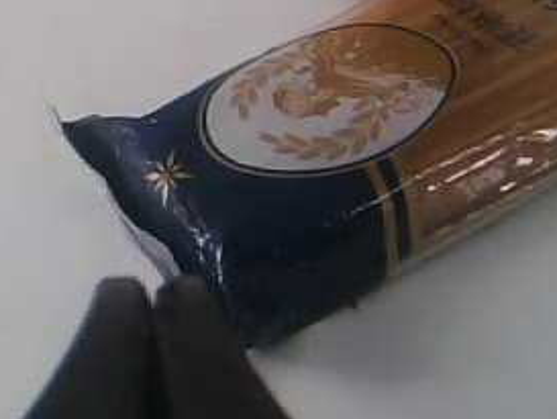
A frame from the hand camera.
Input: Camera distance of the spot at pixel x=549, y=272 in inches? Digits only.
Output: 11.5
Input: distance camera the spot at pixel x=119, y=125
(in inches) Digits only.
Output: 11.3
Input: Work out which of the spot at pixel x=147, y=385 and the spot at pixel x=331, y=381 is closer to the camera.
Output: spot at pixel x=147, y=385
